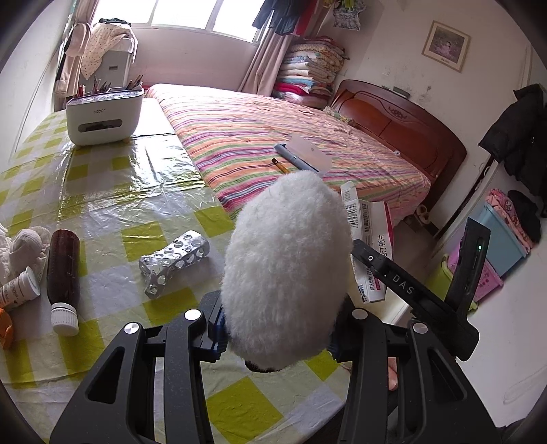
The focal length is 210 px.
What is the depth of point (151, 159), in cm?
36.7
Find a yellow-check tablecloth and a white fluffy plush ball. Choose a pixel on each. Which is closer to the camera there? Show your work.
Yellow-check tablecloth: pixel (103, 191), depth ≈ 25.7 cm
White fluffy plush ball: pixel (287, 266), depth ≈ 7.4 cm
Compare the depths: 7.4 < 25.7
Closer: white fluffy plush ball
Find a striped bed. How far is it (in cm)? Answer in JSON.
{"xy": [274, 137], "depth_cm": 65.2}
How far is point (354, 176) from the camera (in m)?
0.647
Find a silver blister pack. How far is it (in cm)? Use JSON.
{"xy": [174, 260], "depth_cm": 20.5}
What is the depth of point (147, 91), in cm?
105.0
